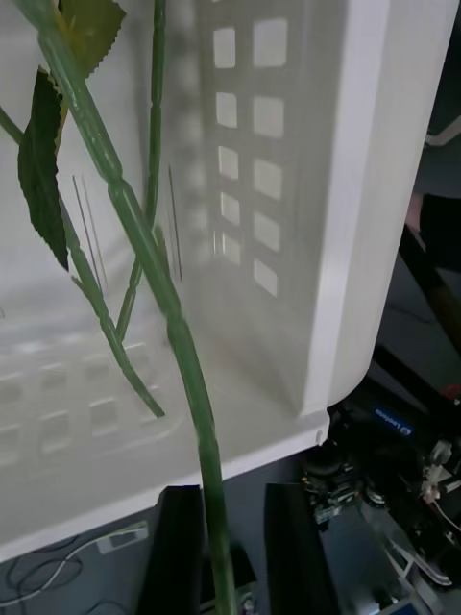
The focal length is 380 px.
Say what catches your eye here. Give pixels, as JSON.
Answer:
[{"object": "green stem", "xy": [144, 250]}]

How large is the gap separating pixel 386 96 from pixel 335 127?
162 millimetres

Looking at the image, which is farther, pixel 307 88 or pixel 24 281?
pixel 24 281

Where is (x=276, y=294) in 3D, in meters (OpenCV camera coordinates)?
(0.025, -0.007, 0.187)

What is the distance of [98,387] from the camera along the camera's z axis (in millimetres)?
219

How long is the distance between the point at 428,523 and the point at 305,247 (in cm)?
47.8

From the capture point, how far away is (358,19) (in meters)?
0.106

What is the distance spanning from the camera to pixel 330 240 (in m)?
0.143

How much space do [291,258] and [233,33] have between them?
0.321 feet

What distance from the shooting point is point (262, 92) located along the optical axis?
15.1 centimetres

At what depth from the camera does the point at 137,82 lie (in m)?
0.180

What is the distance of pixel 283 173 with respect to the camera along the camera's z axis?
15.3 cm

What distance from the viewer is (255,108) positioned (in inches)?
6.22

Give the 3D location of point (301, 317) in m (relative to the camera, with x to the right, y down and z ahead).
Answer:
(0.034, 0.004, 0.172)

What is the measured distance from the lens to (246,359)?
0.743 feet

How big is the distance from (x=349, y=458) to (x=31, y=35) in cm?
58.4

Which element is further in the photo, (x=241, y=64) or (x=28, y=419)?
(x=28, y=419)

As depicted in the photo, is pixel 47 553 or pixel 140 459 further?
pixel 47 553
